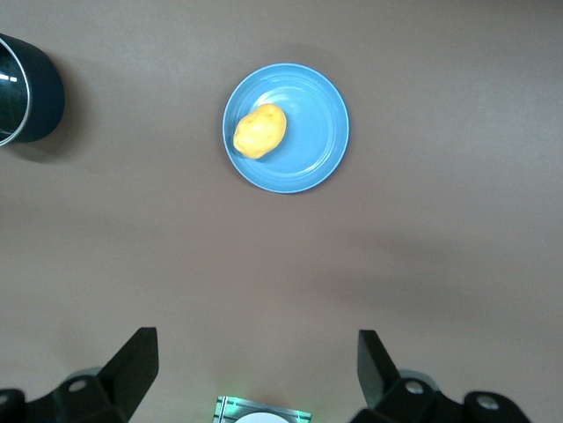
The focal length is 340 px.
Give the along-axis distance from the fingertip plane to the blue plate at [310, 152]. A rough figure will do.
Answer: about 41 cm
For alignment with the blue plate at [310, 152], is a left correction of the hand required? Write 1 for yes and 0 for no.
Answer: 0
